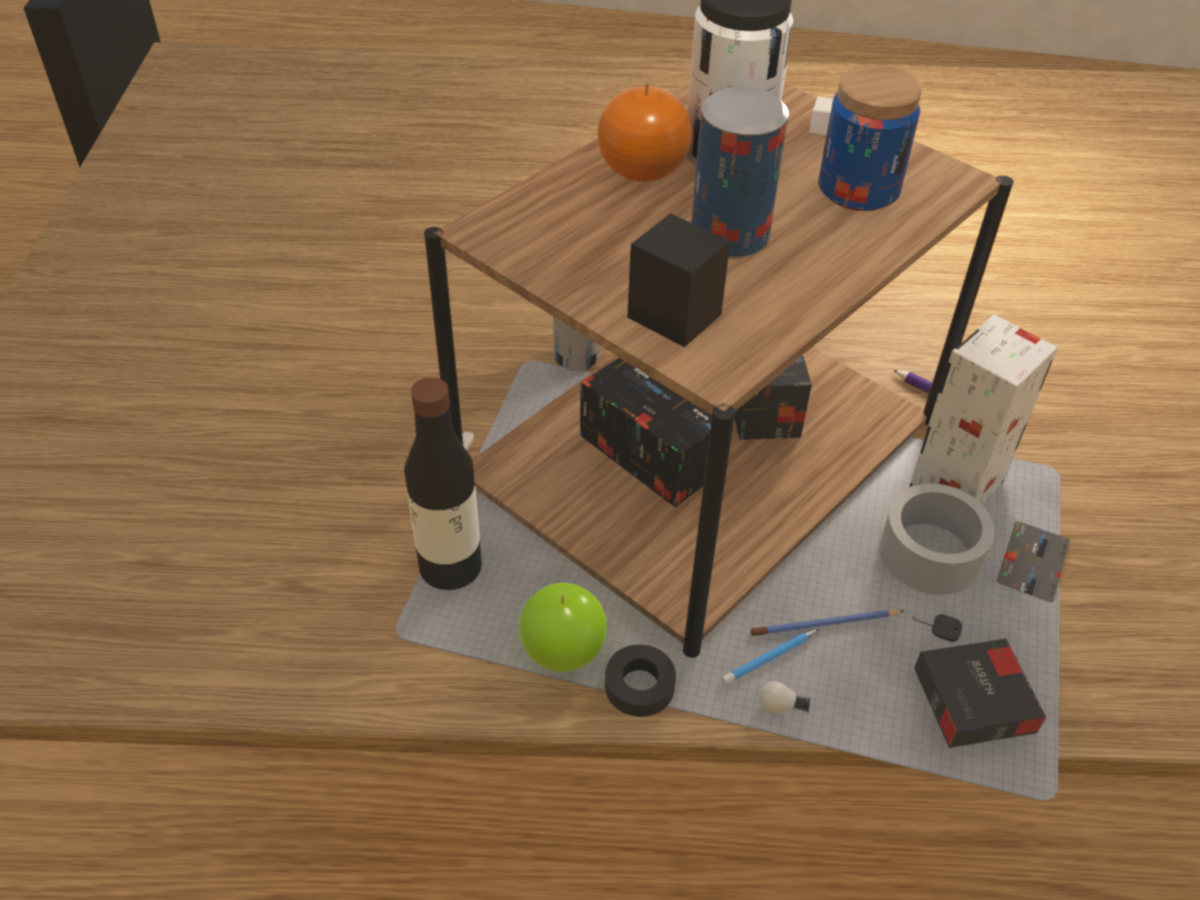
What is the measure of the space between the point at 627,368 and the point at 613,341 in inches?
11.71

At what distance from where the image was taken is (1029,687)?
1001 mm

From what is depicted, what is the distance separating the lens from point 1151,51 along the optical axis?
3710mm

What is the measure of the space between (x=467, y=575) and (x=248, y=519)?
0.237 meters

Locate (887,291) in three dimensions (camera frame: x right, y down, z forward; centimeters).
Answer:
(34.9, -19.2, 141.7)

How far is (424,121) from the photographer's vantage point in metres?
1.661

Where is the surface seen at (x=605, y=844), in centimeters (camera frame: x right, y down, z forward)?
(0.9, 64.6, 191.1)

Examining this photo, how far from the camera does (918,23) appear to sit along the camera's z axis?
377.9 cm

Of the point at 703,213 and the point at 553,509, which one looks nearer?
the point at 703,213

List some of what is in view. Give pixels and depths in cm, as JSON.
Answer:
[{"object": "key", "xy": [943, 626], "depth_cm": 107.3}]

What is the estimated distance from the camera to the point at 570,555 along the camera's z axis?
1.117 metres

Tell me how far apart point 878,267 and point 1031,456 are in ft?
1.288

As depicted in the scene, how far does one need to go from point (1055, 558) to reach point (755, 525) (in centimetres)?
29.2

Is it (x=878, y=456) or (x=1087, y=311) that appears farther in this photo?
(x=1087, y=311)

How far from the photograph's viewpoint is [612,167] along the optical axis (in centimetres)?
101.1

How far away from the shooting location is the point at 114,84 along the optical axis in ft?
7.790

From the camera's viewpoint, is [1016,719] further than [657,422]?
No

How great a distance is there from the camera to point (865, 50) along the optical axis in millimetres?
3765
